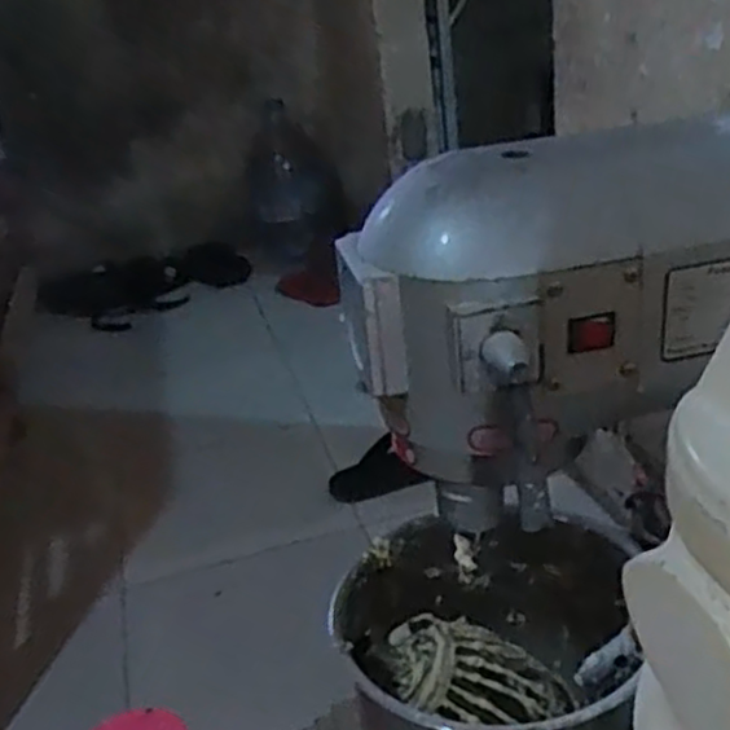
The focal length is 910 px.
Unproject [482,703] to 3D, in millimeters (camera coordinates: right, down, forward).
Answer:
(102, 295, 771)

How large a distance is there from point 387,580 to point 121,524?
0.818m

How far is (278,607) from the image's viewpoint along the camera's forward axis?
1482 millimetres

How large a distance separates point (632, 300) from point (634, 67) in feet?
2.227

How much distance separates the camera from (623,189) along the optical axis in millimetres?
574

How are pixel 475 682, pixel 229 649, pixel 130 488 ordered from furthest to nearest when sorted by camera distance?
pixel 130 488 > pixel 229 649 > pixel 475 682

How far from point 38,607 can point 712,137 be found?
1.255 metres

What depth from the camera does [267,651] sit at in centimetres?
146.9

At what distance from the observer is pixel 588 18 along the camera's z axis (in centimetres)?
122.7

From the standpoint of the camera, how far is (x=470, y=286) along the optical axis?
0.579 meters

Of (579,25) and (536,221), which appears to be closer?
(536,221)

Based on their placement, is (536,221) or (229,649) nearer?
(536,221)

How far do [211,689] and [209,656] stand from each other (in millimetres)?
53

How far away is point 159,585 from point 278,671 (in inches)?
9.62

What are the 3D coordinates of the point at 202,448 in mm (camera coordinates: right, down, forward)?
(-312, 163, 1755)

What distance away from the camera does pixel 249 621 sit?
1454 millimetres

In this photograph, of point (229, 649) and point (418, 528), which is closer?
point (418, 528)

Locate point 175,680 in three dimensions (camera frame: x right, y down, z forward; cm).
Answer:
(-29.1, 48.4, 137.7)

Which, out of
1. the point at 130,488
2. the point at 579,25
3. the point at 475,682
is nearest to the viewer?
the point at 475,682

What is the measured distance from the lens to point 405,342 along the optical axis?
0.604 metres

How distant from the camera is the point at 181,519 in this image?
5.130 feet

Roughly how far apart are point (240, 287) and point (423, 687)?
2.003m

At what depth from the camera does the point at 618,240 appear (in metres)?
0.556
